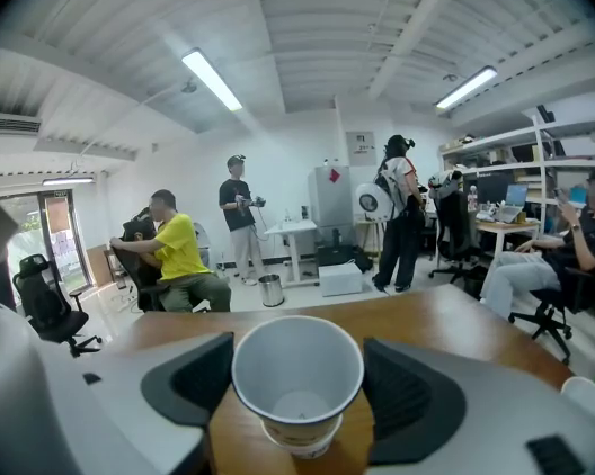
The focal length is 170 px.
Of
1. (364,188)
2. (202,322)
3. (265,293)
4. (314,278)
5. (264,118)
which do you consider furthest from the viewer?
(264,118)

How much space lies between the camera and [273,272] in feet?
8.812

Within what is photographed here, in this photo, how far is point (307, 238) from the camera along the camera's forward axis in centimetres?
297.9

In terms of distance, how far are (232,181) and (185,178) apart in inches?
60.27

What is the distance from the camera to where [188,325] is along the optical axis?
37.1cm

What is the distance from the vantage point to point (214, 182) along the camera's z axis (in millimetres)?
2870

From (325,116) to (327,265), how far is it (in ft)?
8.259

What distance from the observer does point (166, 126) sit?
2.283 m

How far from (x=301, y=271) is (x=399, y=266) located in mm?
1391

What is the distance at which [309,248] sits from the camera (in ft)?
9.841

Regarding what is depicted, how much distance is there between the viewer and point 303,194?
9.361ft

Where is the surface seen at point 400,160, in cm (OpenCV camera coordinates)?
(93.1, -71.7, 135.4)

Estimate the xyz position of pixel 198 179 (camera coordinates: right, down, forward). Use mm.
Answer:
(-1829, -1105, 2864)

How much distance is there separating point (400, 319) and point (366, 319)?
7.6cm

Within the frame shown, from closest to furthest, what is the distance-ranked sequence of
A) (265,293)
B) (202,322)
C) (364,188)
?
(202,322)
(364,188)
(265,293)

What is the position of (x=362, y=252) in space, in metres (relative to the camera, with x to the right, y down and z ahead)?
(0.892, 0.203, 2.245)

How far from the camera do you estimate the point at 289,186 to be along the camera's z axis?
9.327ft

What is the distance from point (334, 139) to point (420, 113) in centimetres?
188.4

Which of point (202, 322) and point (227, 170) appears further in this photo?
point (227, 170)

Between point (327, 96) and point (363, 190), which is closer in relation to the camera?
point (363, 190)

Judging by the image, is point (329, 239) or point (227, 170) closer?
point (329, 239)

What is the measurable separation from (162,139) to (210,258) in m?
2.633

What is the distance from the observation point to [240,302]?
74.31 inches
